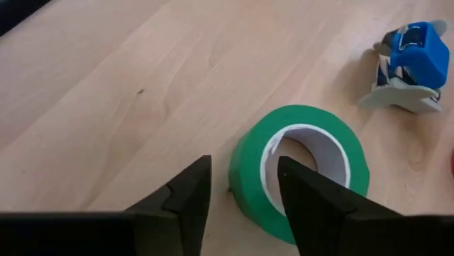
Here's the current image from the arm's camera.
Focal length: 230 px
need to line the fingers up with the blue stapler remover @ (408, 67), which way, left or right?
A) right B) left

A

Is the green tape roll @ (250, 176) less than 3cm from where the fingers end?
A) No B) Yes

B

How far forward is the blue stapler remover @ (408, 67), measured from the fingertips along where the gripper points?
A) 2.5cm B) 4.6cm C) 1.4cm

A

Figure out if the end effector must move up or down in its own image frame to point at the blue stapler remover @ (408, 67).
A) up B) down

A

